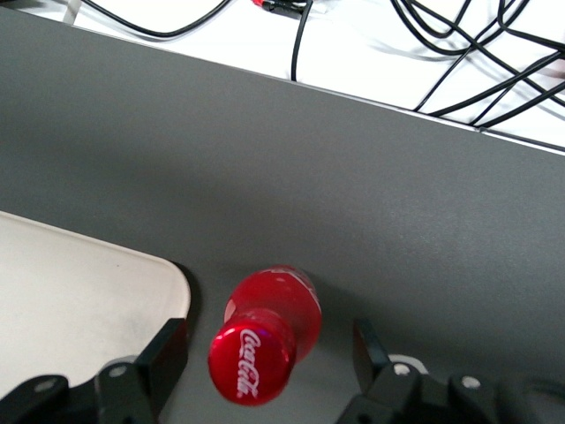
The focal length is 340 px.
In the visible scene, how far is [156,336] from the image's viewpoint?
12.8 cm

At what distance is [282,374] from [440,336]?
0.730ft

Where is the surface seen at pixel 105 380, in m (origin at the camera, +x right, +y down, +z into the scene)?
(-0.053, 0.049, 0.099)

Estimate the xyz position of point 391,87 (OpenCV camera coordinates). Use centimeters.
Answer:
(9.8, -11.7, 31.7)

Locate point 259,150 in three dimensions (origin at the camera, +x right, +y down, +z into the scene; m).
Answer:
(-0.023, -0.055, 0.302)

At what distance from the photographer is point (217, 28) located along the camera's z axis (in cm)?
33.0

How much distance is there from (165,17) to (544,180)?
0.381 meters

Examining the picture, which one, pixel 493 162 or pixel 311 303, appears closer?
pixel 311 303

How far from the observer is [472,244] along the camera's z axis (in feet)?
0.941

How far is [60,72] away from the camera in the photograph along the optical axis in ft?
1.036

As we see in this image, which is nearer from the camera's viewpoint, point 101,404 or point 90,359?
point 101,404

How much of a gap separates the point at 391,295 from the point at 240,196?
0.153 metres

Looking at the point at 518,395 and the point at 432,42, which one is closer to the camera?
the point at 518,395

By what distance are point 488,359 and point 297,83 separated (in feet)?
0.950

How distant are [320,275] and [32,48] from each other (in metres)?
0.342

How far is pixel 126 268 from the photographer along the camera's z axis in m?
0.292

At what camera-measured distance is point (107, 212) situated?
0.299 meters

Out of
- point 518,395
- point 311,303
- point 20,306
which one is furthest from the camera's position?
point 20,306

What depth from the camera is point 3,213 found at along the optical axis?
0.298 metres

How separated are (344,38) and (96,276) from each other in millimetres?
315

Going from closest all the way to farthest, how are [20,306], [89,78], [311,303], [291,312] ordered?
[291,312] < [311,303] < [20,306] < [89,78]

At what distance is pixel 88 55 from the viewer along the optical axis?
0.317m

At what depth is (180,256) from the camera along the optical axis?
29.3cm
